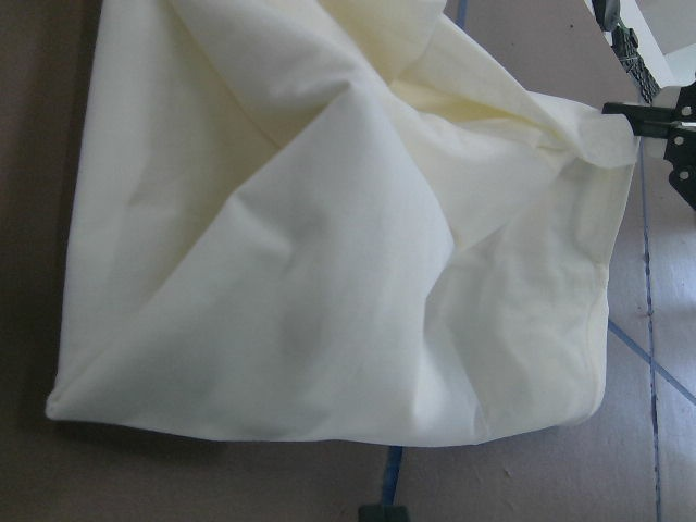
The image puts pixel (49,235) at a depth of 6 inches.
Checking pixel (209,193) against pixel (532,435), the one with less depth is pixel (209,193).
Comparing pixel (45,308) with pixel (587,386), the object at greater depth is pixel (587,386).
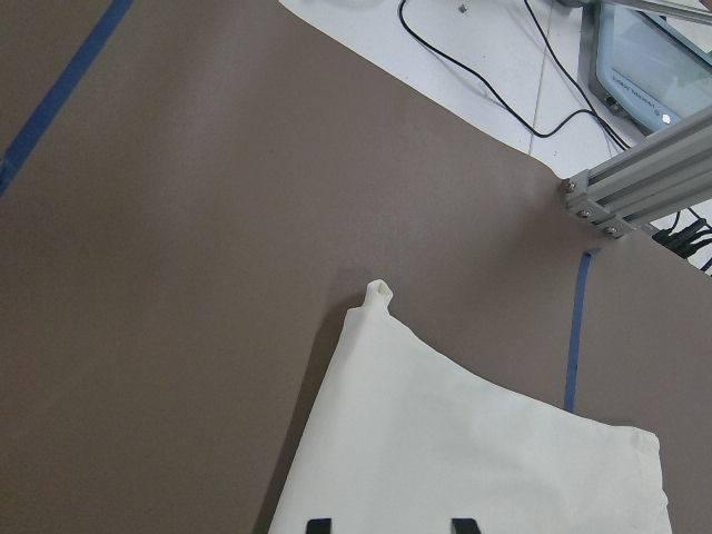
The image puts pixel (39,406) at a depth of 10 inches.
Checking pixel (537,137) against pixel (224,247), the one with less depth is pixel (224,247).
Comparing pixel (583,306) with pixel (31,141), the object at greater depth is pixel (583,306).
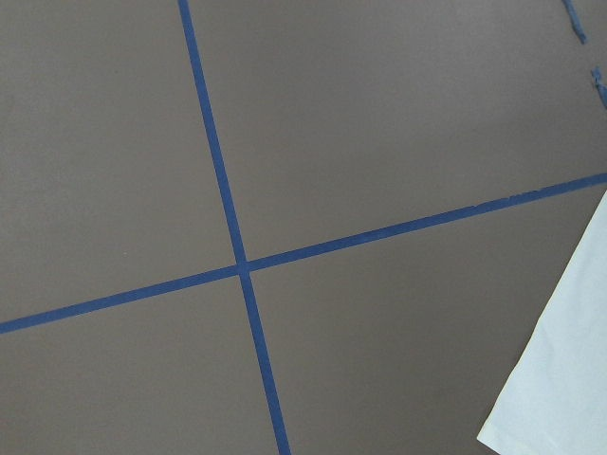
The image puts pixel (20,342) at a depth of 16 inches.
